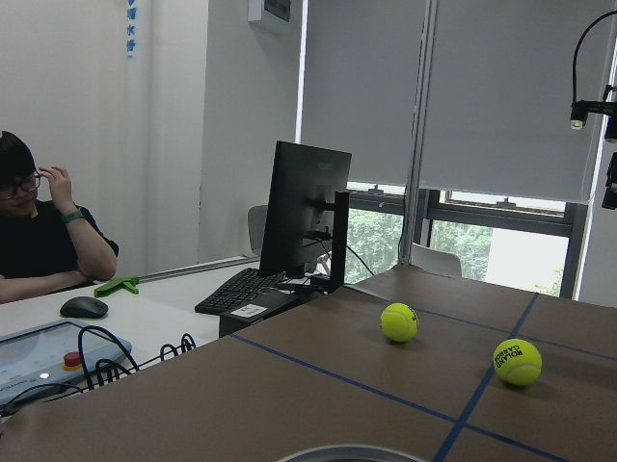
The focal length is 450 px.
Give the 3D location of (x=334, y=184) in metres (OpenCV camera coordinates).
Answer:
(0.077, -0.147, 1.347)

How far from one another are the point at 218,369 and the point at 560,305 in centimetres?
89.2

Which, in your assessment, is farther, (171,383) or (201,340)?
(201,340)

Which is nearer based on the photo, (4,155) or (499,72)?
(4,155)

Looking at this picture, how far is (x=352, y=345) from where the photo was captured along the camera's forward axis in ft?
2.562

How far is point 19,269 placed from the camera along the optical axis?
1371mm

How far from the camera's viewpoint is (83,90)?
7.697 ft

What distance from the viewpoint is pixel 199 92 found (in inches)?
90.22

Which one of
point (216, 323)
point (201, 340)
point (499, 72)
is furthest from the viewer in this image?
point (499, 72)

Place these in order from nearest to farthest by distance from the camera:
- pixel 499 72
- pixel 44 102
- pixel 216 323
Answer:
pixel 216 323, pixel 44 102, pixel 499 72

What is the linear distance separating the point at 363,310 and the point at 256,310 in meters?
0.246

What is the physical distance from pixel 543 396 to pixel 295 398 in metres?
0.366

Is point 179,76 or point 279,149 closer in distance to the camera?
point 279,149

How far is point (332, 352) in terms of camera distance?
0.743 metres

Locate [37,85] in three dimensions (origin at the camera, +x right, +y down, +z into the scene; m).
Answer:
(-1.320, -0.721, 2.167)

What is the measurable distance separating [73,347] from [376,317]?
59.3 cm

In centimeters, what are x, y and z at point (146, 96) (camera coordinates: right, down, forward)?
(-88.6, -74.5, 243.9)

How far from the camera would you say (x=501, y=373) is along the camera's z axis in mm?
673

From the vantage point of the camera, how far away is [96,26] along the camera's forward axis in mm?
2354

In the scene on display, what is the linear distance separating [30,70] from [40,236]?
1183 mm

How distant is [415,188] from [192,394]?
102.7cm

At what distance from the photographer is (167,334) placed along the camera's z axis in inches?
39.89

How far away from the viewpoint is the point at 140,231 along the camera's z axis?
2.564m
